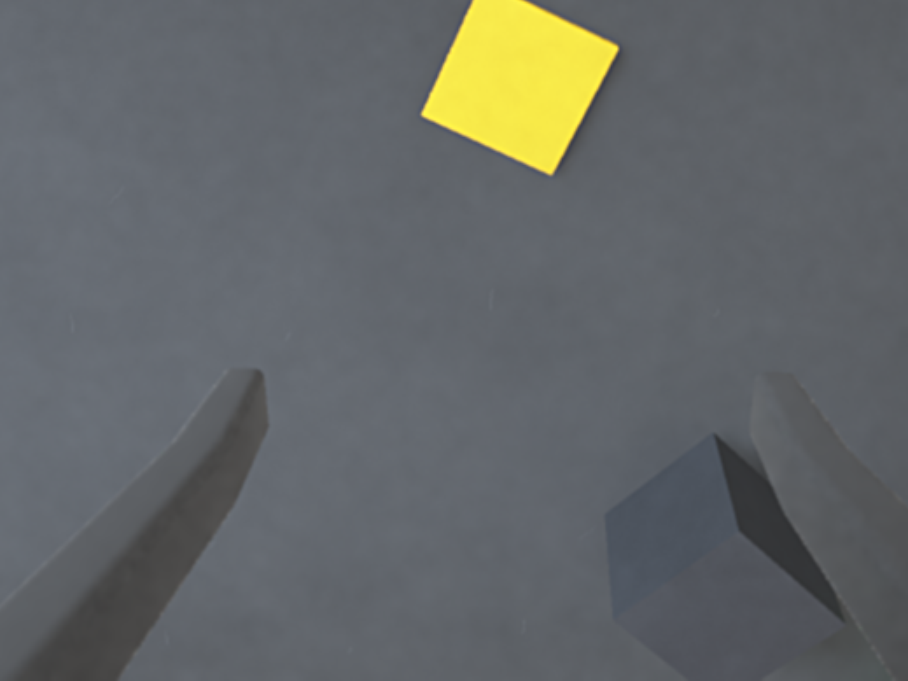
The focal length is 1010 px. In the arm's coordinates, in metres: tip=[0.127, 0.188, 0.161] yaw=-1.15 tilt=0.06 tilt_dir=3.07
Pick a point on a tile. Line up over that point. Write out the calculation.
Tile: at (518, 77)
Going straight down, the gripper lands at: (528, 58)
Error right in the image ≈ -0.003 m
Error up in the image ≈ -0.006 m
Image right, in the arm's axes = (cos(yaw), sin(yaw)) = (cos(-1.15), sin(-1.15)) = (0.408, -0.913)
Image up, in the arm's axes = (-sin(yaw), cos(yaw)) = (0.913, 0.408)
Move = error right · image right + error up · image up = -0.003 · (0.408, -0.913) + (-0.006) · (0.913, 0.408) = (-0.007, 0.000) m
Goal = tip + move = (0.127, 0.188) + (-0.007, 0.000) = (0.120, 0.188) m
Length of the move = √((-0.007)² + 0.000²) = 0.007 m
Lined up before moving (within 0.02 m)? 0.007 < 0.02, so yes
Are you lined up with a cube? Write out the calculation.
Cube: at (716, 571)
Going straight down, the gripper lands at: (528, 58)
Error right in the image ≈ 0.064 m
Error up in the image ≈ -0.156 m
Image right, in the arm's axes = (cos(yaw), sin(yaw)) = (cos(-1.15), sin(-1.15)) = (0.408, -0.913)
Image up, in the arm's axes = (-sin(yaw), cos(yaw)) = (0.913, 0.408)
Move = error right · image right + error up · image up = 0.064 · (0.408, -0.913) + (-0.156) · (0.913, 0.408) = (-0.116, -0.122) m
Goal = tip + move = (0.127, 0.188) + (-0.116, -0.122) = (0.011, 0.066) m
Length of the move = √((-0.116)² + (-0.122)²) = 0.168 m
Lined up (within 0.02 m)? 0.168 ≥ 0.02, so no
